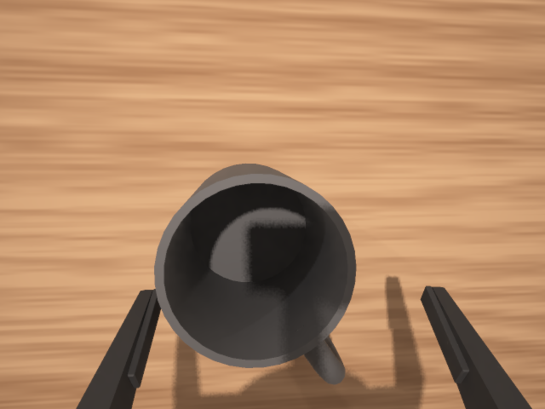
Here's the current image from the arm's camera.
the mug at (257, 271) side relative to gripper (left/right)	left
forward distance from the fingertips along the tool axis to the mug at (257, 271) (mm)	42
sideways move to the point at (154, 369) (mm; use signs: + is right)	-75
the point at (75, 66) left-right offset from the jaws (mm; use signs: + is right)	-103
